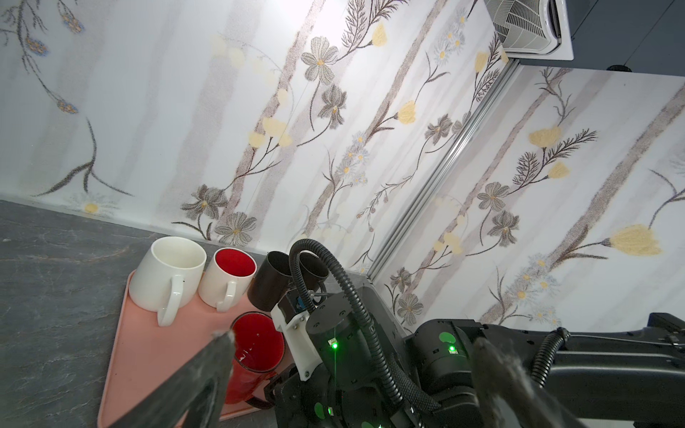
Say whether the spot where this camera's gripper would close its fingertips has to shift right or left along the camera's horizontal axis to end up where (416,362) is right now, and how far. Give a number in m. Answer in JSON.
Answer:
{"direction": "right", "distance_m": 0.063}

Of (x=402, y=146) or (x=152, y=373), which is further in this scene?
(x=402, y=146)

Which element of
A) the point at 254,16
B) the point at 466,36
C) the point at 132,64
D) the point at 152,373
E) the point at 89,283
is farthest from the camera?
the point at 466,36

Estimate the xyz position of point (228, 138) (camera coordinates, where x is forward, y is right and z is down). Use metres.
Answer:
(0.568, -0.291, -0.163)

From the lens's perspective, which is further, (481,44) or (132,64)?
(481,44)

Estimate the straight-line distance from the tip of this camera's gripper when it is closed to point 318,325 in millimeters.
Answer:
131

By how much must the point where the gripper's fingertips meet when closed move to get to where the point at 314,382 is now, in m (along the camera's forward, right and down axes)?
(0.159, -0.038, 0.119)

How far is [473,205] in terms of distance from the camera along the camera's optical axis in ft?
2.764

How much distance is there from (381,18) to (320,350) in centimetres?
71.3

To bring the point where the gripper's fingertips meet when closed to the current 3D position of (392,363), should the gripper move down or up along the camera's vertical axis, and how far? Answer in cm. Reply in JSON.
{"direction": "down", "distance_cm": 6.7}

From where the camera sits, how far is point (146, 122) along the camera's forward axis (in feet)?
1.581

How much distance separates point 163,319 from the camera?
35.1cm

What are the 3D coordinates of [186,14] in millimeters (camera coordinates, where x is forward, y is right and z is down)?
(440, -303, -340)

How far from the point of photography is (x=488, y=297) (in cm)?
73.5

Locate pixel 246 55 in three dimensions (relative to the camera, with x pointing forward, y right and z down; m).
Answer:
(0.512, -0.223, -0.314)

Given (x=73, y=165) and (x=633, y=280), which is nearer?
(x=73, y=165)

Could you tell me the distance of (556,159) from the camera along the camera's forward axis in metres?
0.710

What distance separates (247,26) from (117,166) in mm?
379

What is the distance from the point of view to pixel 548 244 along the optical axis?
669 mm

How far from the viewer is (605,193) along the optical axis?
61.5 centimetres

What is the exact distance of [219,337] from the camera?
0.290 feet

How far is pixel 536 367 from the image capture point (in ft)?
0.622

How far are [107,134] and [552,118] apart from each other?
1146 millimetres

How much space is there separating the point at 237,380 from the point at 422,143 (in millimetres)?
827

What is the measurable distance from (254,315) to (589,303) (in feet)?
2.516

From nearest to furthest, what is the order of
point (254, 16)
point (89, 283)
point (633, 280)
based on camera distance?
point (89, 283), point (254, 16), point (633, 280)

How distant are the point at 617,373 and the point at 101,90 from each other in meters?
0.777
